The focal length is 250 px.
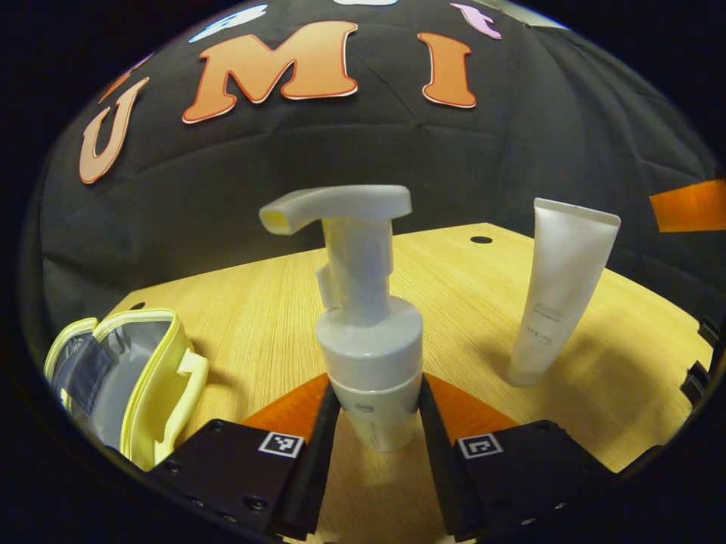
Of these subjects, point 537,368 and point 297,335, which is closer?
point 537,368

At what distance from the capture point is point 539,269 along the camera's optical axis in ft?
0.444

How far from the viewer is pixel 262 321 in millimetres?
332

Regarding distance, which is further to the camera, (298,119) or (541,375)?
(298,119)

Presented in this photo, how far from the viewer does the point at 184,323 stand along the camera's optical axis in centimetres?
34.3

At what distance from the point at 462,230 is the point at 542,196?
429 millimetres

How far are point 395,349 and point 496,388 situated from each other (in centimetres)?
17.4

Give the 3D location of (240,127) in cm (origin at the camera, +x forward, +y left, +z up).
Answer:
(37.2, 26.4, 34.3)

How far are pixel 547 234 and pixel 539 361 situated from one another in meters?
0.120

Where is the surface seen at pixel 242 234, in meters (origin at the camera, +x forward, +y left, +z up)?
(0.524, 0.290, 0.102)

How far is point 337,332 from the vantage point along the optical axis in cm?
9.5

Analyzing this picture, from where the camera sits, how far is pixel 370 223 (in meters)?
0.075

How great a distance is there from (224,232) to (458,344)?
54.9cm

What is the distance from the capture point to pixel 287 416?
8.8 centimetres

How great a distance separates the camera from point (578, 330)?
0.215 m

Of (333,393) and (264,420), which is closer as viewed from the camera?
(264,420)

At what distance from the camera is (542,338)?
142 millimetres
